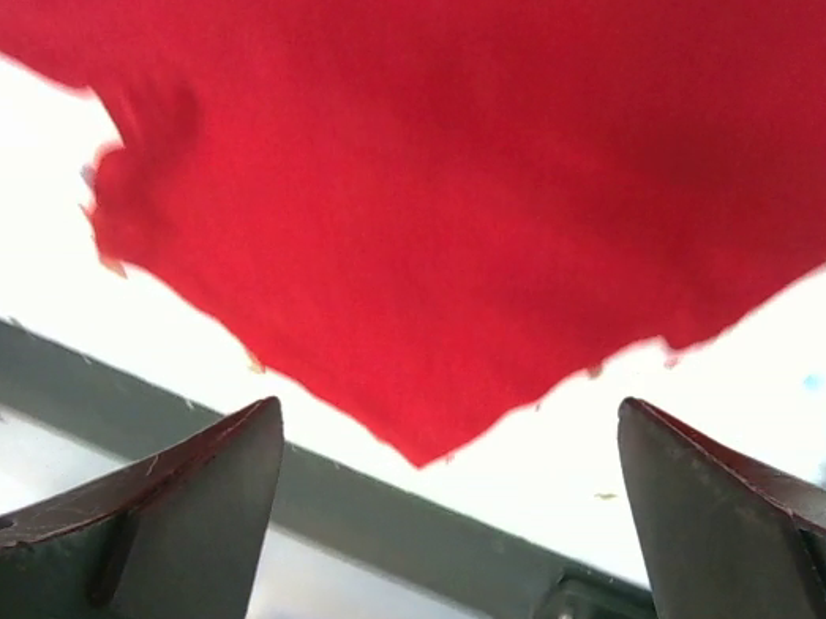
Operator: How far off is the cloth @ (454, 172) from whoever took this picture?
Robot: roughly 186 mm
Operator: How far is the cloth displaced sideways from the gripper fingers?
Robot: right: 1 mm
